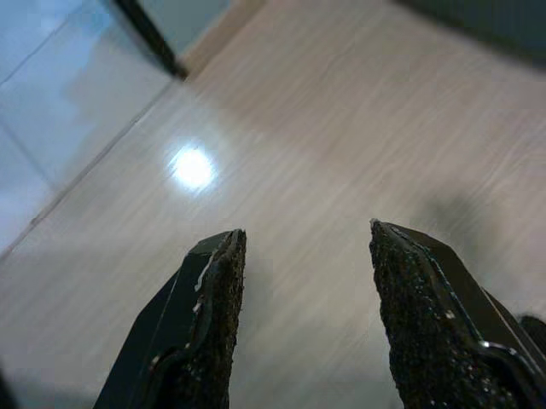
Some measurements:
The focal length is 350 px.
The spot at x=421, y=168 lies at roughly 0.670 metres from the camera.
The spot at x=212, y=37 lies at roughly 0.869 metres from the camera.
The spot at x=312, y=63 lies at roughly 0.809 metres from the camera.
